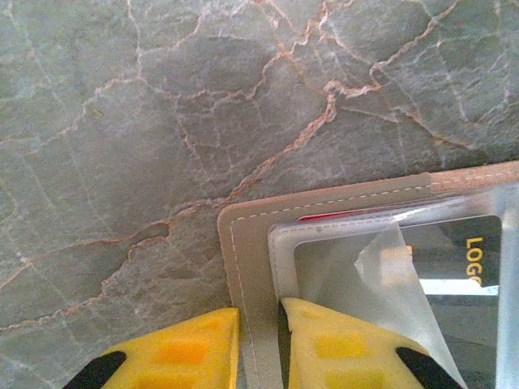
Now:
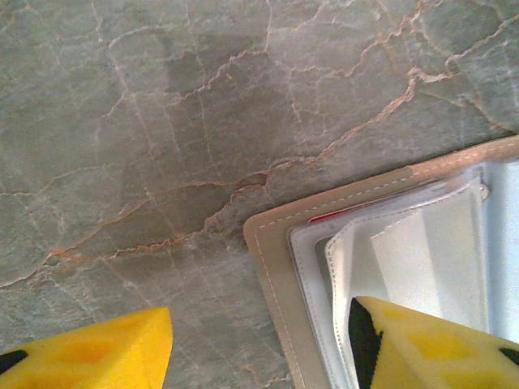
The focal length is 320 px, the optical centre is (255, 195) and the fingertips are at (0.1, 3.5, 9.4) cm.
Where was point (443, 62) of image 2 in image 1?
[366, 72]
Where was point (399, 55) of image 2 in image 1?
[310, 68]
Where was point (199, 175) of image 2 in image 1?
[83, 232]
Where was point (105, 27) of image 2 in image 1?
out of view
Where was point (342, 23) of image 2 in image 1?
[231, 35]
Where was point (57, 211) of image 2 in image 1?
out of view
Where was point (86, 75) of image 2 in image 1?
out of view
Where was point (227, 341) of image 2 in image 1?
out of view
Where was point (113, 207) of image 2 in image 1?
out of view
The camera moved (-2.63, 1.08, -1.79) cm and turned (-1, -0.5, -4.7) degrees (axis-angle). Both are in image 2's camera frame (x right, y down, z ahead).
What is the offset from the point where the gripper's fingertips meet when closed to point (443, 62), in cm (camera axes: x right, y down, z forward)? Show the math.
Match in image 1: (366, 72)
Lens distortion: small
Without the rotation = (366, 72) rotated by (1, 0.5, 4.7) degrees = (380, 75)
Parallax in x = 380 - 443 = -63 px
Pixels from centre = 380 - 255 = 125 px
Depth = (focal length * move right - pixels from centre * move ahead) / parallax = (320 * (-2.63) - 125 * (-1.79)) / (-63) = (-841.6 - (-223.75)) / (-63) = -617.85 / (-63) = 9.8 cm
Right of the camera = (x - centre x) * depth / focal length = (443 - 255) * 9.8 / 320 = 5.8 cm
Down from the camera = (y - centre y) * depth / focal length = (62 - 195) * 9.8 / 320 = -4.1 cm
From the fingertips = (right, down, depth) - fingertips = (5.8, -4.1, 9.8) - (0.1, 3.5, 9.4) = (5.7, -7.6, 0.4) cm
Would the fingertips close on that exact spot? no
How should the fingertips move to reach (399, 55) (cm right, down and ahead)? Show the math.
Match in image 1: (310, 68)
Lens distortion: small
Without the rotation = (310, 68) rotated by (1, 0.5, 4.7) degrees = (324, 66)
Parallax in x = 324 - 399 = -75 px
Pixels from centre = 324 - 255 = 69 px
Depth = (focal length * move right - pixels from centre * move ahead) / parallax = (320 * (-2.63) - 69 * (-1.79)) / (-75) = (-841.6 - (-123.51)) / (-75) = -718.09 / (-75) = 9.6 cm
Right of the camera = (x - centre x) * depth / focal length = (399 - 255) * 9.6 / 320 = 4.3 cm
Down from the camera = (y - centre y) * depth / focal length = (55 - 195) * 9.6 / 320 = -4.2 cm
From the fingertips = (right, down, depth) - fingertips = (4.3, -4.2, 9.6) - (0.1, 3.5, 9.4) = (4.2, -7.7, 0.2) cm
Would the fingertips close on that exact spot? no
